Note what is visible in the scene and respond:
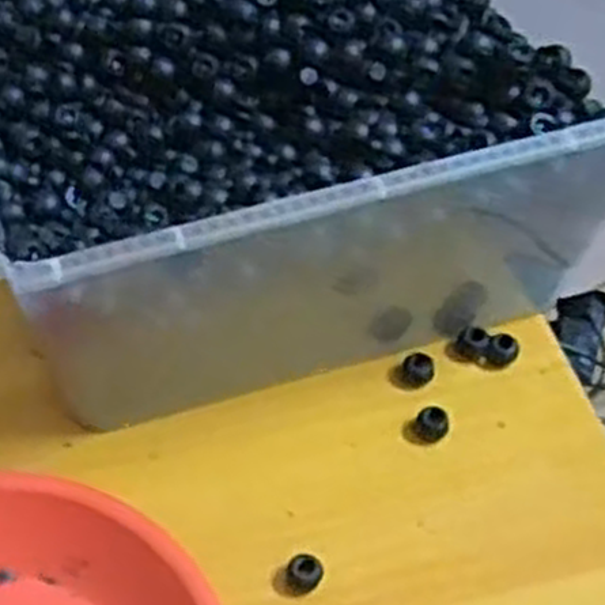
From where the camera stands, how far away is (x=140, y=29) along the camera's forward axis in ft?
1.805

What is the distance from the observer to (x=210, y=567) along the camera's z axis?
45.5cm

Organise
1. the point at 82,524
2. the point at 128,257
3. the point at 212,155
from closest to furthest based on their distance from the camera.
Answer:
the point at 128,257 → the point at 82,524 → the point at 212,155

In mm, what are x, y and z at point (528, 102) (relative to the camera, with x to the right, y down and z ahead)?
(98, -87, 501)

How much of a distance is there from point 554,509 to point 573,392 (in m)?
0.062

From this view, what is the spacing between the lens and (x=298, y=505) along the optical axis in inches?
18.97

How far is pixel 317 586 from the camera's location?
1.490 ft

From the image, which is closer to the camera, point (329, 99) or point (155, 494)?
point (155, 494)

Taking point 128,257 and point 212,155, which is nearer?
point 128,257

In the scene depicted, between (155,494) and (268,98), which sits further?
(268,98)

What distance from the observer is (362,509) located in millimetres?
482

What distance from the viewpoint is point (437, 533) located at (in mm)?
476

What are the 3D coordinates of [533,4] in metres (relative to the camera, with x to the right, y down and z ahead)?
(0.112, -0.144, 0.559)

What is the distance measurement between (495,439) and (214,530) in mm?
135

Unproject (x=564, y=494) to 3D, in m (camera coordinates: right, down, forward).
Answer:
(0.115, 0.085, 0.490)

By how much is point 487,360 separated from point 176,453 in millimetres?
156

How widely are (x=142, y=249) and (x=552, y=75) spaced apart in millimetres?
230

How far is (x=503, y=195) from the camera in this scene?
454 mm

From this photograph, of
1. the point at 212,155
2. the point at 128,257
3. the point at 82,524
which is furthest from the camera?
the point at 212,155

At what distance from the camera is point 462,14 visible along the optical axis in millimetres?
565

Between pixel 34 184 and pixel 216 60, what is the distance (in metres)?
0.109

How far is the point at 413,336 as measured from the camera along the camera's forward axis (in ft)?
1.755

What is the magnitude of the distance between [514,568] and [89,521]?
18.2cm
